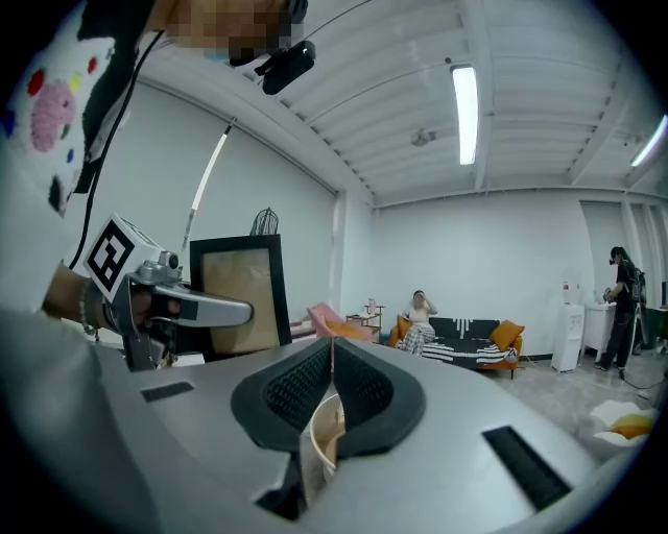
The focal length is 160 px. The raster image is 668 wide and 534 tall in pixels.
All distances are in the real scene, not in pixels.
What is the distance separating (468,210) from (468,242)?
58.5 cm

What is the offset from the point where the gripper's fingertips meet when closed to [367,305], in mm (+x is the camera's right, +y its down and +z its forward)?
(614, 701, 2667)

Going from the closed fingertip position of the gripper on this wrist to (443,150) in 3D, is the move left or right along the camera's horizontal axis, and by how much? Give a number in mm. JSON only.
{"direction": "right", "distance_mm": 1494}

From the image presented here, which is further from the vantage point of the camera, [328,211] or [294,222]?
[328,211]

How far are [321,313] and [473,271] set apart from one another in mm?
2388

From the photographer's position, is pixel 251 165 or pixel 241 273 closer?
pixel 241 273

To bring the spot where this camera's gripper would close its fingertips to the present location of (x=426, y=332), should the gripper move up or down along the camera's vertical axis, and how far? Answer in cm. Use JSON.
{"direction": "down", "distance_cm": 85.9}

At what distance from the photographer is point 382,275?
2.903m

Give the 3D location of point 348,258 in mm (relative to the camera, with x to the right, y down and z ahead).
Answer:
(201, -81, 2308)

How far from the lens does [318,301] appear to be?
2.091 m

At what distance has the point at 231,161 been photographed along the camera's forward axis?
1.191 meters

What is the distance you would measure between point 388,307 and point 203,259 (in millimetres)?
2925

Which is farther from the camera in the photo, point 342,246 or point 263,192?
point 342,246

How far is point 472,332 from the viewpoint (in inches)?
70.00

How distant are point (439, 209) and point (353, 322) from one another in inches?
97.36

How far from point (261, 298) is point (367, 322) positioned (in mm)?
2715

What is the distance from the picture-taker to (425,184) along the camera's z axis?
2.433 meters

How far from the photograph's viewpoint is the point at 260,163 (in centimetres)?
143.9

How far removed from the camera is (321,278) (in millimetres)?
2161

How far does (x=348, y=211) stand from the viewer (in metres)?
2.361

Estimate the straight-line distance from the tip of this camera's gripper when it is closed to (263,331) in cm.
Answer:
9.4

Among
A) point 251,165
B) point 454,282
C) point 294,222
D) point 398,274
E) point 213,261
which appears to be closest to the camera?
point 213,261

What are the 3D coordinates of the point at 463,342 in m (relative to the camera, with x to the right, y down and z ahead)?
(1.776, 1.087, 1.667)

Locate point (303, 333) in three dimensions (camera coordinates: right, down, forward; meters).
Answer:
(-0.415, 0.927, 1.972)

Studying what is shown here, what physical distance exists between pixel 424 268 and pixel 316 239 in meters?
1.870

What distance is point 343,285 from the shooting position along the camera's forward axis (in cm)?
219.8

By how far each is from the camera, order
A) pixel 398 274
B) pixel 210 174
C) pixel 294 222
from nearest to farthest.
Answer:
pixel 210 174
pixel 294 222
pixel 398 274
